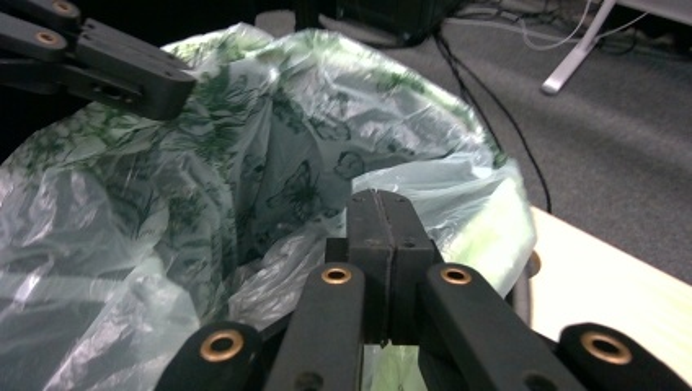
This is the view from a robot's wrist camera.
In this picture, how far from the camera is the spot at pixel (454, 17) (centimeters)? 188.7 cm
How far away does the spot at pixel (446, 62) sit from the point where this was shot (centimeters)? 167.4 cm
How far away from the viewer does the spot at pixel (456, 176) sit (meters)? 0.185 m
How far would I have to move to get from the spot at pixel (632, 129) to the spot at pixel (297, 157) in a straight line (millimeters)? 1677 mm
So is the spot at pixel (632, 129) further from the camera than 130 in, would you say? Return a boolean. false
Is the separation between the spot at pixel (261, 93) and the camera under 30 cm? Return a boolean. true
